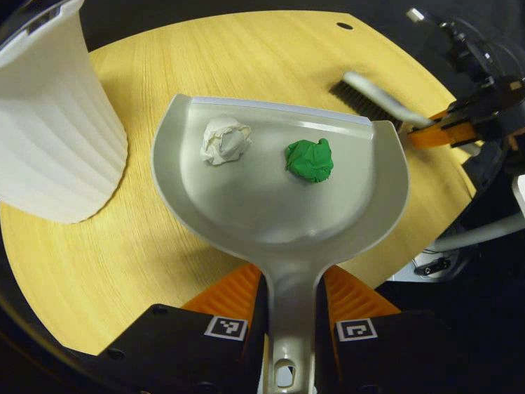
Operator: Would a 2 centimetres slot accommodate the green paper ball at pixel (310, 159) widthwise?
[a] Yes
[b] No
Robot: [b]
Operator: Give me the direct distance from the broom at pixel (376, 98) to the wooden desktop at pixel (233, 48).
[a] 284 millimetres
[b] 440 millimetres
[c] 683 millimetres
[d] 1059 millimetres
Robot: [a]
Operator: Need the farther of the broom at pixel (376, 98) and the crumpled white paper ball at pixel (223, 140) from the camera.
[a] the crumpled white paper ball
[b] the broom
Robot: [b]
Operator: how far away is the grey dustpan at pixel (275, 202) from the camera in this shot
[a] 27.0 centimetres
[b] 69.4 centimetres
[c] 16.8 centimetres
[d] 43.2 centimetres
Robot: [c]
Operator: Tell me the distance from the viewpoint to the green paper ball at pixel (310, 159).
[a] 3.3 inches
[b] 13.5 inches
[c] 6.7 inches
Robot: [c]
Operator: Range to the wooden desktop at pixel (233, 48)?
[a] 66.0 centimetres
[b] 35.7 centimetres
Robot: [b]
